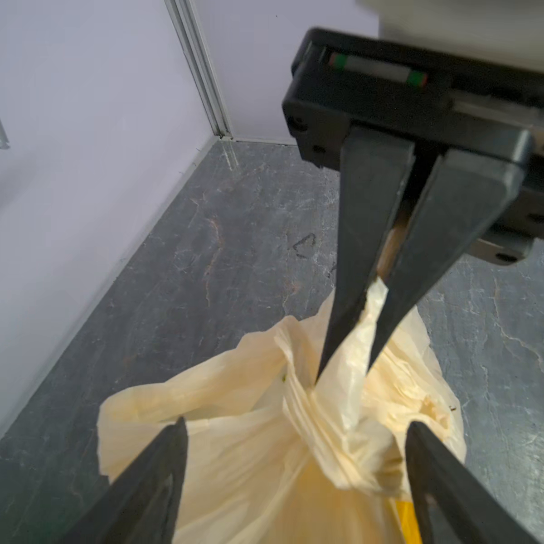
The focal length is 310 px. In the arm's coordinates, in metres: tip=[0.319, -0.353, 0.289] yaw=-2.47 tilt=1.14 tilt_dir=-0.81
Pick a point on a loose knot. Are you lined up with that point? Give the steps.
Loose knot: pixel (322, 438)
Going straight down, the gripper lands at: (337, 500)
Gap right in the picture ~ 0.012 m (as if seen from straight overhead; perspective puts the point's pixel left of the landing spot)
Gap up in the picture ~ -0.001 m
Picture right, in the arm's axes = (cos(yaw), sin(yaw)) = (cos(-2.47), sin(-2.47)) = (-0.783, -0.622)
Picture up, in the arm's axes = (-sin(yaw), cos(yaw)) = (0.622, -0.783)
Move = gap right * picture right + gap up * picture up = 0.012 * (-0.783, -0.622) + (-0.001) * (0.622, -0.783) = (-0.010, -0.007) m
Goal = tip + move = (0.319, -0.353) + (-0.010, -0.007) = (0.309, -0.360) m
Length of the move = sqrt((-0.010)**2 + (-0.007)**2) = 0.012 m
Lined up (within 0.02 m)? 0.012 < 0.02, so yes
